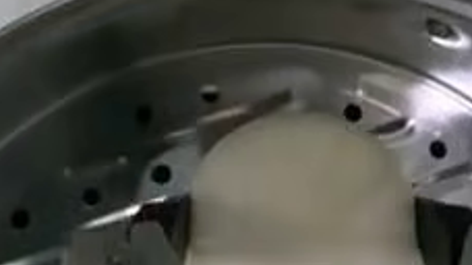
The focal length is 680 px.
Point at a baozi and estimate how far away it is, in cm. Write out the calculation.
Pixel: (301, 191)
Opposite edges: (191, 192), (413, 192)
Size in the image = 413 - 191 = 222 px
Physical size ≈ 7.7 cm
Depth = focal length * physical size / size in the image = 680 * 7.7 / 222 = 23.6 cm
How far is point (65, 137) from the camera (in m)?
0.232
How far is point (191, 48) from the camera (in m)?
0.242
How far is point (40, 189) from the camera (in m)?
0.232
